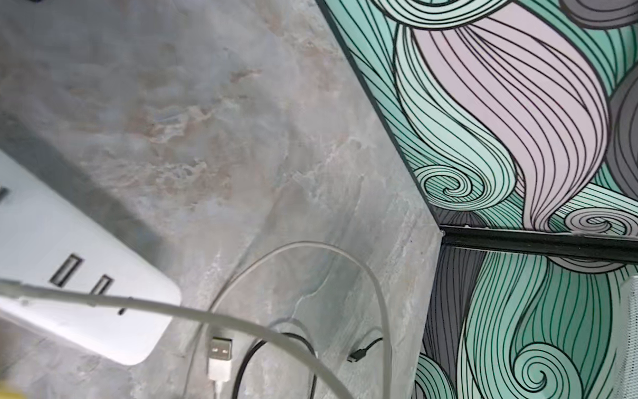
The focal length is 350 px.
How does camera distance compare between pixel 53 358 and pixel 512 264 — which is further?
pixel 512 264

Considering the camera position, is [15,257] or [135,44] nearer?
[15,257]

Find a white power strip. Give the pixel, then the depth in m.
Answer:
(31,234), 0.144 m

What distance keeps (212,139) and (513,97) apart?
1.046ft

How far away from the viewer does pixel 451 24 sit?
0.337 meters

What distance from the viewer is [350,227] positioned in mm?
369

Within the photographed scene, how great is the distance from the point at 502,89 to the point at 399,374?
380 mm

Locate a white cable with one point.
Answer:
(207, 317)

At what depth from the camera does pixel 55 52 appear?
0.177 meters

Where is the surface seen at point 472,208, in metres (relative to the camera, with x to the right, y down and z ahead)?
(0.275, 0.017, 0.609)

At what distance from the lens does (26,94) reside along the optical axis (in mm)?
169

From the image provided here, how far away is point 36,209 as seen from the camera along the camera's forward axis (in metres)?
0.146

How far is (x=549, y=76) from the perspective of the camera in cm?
34.3

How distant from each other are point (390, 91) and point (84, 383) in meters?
0.376

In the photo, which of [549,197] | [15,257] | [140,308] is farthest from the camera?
[549,197]

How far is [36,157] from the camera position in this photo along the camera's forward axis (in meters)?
0.169

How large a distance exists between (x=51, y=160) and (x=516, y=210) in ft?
1.958

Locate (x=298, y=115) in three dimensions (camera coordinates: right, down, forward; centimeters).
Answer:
(-1.4, -6.1, 30.5)

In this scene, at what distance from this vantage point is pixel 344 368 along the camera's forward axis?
0.366 m
